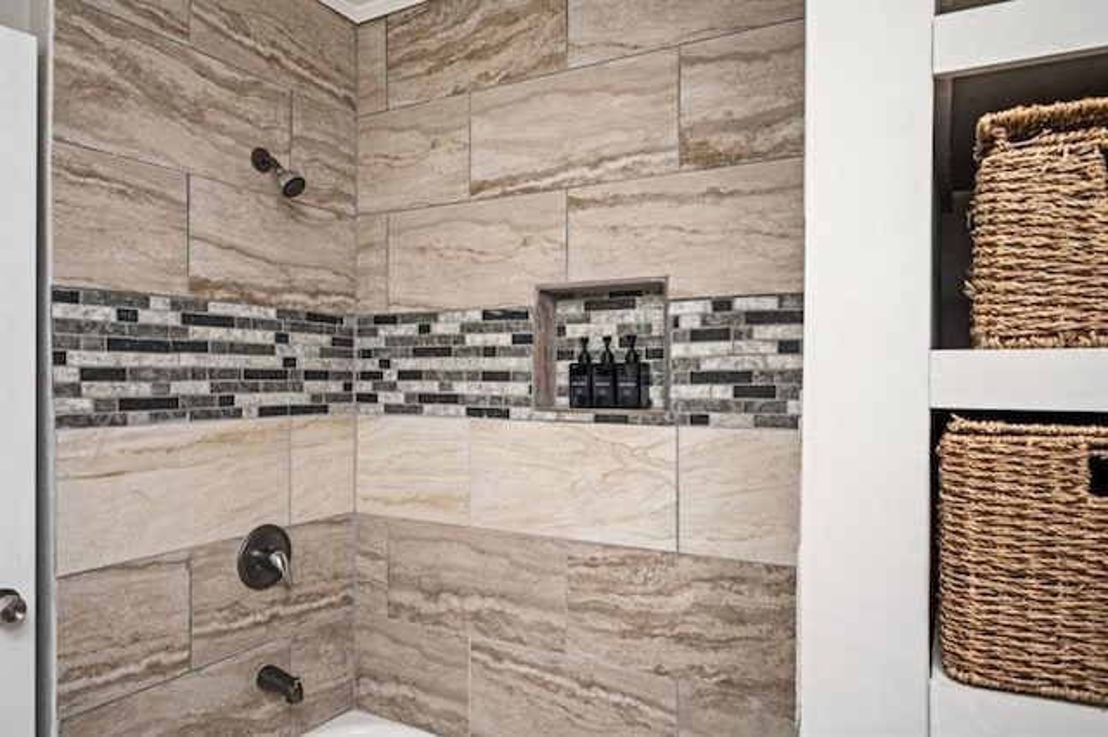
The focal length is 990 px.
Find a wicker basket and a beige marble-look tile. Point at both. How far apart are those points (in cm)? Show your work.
Wicker basket: pixel (1041, 227), depth ≈ 136.2 cm
Beige marble-look tile: pixel (165, 488), depth ≈ 227.9 cm
Offset in the image plane ≈ 162.8 cm
Depth offset = 227.9 - 136.2 = 91.7 cm
Straight-line distance = sqrt(offset in the image plane^2 + depth offset^2) = sqrt(162.8^2 + 91.7^2) = 186.8 cm
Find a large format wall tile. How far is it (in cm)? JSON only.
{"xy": [695, 230], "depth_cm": 228.1}
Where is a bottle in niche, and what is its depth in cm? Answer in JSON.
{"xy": [632, 379], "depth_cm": 240.0}
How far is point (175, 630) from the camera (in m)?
2.301
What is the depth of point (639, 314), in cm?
243.1
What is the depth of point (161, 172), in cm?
228.0
